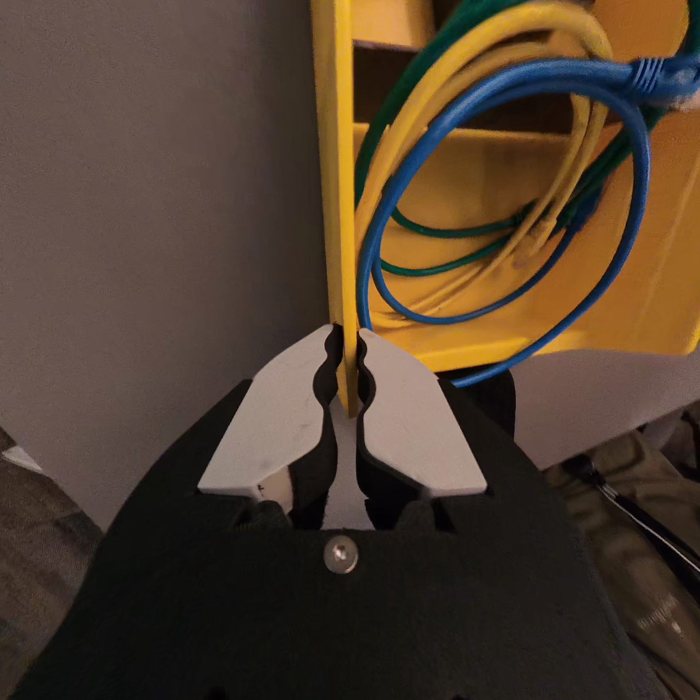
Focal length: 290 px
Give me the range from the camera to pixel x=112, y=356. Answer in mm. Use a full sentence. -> In this image, the depth of pixel x=112, y=356 is roughly 188 mm.
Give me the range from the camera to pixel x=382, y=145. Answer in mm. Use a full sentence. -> In this image, the depth of pixel x=382, y=145 is roughly 111 mm.
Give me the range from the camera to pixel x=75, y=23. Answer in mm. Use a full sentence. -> In this image, the depth of pixel x=75, y=23 is roughly 135 mm.
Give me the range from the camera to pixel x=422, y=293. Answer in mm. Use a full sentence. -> In this image, the depth of pixel x=422, y=293 is roughly 220 mm.
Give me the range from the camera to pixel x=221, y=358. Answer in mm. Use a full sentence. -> In this image, the depth of pixel x=221, y=358 is roughly 206 mm.
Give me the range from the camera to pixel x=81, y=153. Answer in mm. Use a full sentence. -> In this image, the depth of pixel x=81, y=153 is roughly 150 mm.
